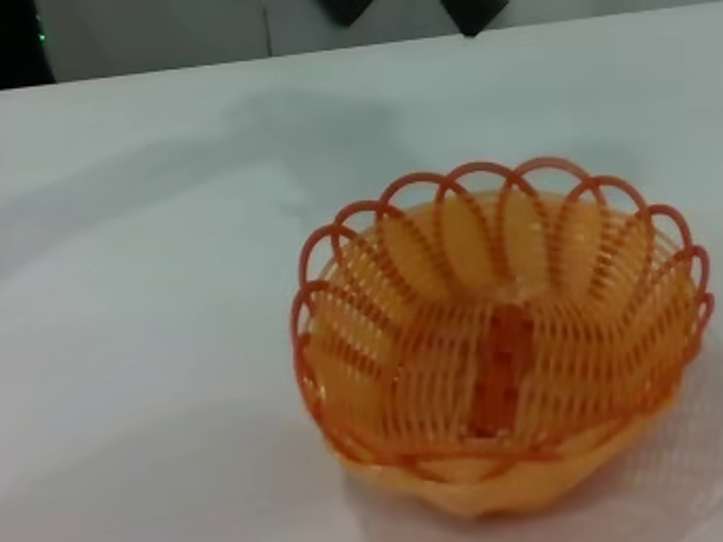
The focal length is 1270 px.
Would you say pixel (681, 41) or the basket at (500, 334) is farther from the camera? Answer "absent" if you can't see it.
pixel (681, 41)
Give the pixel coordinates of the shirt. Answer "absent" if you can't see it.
absent
